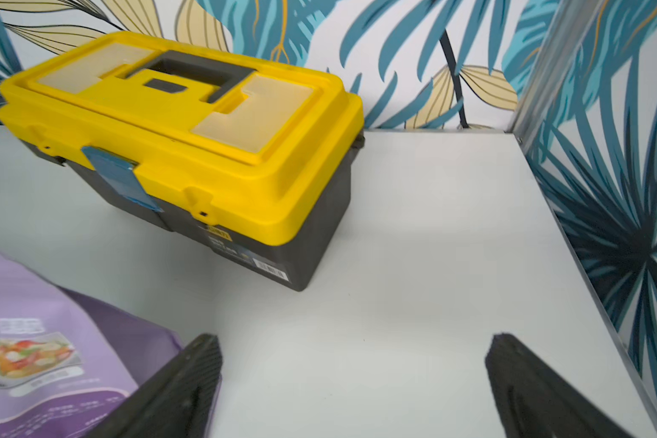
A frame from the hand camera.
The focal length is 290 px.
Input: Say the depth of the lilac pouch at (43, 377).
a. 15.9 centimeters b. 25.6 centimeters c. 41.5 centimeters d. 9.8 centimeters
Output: a. 15.9 centimeters
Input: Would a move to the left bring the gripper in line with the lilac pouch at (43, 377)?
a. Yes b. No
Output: a. Yes
